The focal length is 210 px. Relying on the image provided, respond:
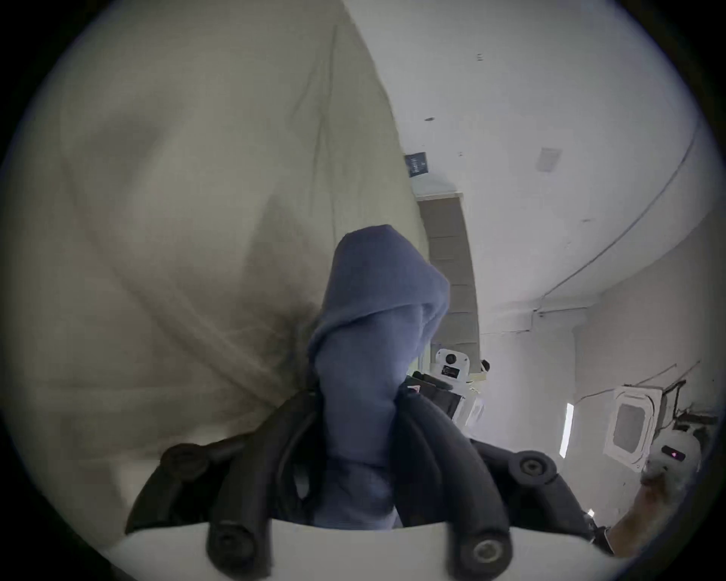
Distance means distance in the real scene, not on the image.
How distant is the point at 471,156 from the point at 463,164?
0.08 meters

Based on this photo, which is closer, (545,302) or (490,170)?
(490,170)

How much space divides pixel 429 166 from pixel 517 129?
60.6 centimetres

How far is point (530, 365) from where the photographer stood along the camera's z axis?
13.793 ft

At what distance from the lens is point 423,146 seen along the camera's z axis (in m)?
1.01

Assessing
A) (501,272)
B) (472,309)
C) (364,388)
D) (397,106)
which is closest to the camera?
(364,388)

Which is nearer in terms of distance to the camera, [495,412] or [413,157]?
[413,157]

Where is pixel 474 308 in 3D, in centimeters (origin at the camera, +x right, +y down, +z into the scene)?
(60.0, 9.2, 105.7)

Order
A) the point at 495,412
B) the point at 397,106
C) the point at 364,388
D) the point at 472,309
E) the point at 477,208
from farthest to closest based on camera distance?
1. the point at 495,412
2. the point at 477,208
3. the point at 472,309
4. the point at 397,106
5. the point at 364,388

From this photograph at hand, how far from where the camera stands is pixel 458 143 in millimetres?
945

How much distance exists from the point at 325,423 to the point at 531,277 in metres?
3.88

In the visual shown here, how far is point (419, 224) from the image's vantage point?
3.542ft

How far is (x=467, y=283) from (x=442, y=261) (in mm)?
191

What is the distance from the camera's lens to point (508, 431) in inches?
146.97

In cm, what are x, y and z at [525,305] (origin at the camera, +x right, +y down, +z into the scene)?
(411.6, 35.5, 443.4)

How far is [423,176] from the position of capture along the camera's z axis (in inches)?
48.88

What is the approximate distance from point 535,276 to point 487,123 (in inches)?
118.25

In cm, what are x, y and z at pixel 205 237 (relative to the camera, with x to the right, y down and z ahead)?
(-6.4, -2.2, 6.9)

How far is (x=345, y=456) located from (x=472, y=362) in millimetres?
1124

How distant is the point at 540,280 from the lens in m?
2.92

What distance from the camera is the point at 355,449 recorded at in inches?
2.84

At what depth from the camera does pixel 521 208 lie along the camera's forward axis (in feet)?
4.53

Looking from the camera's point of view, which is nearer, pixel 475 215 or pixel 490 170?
pixel 490 170
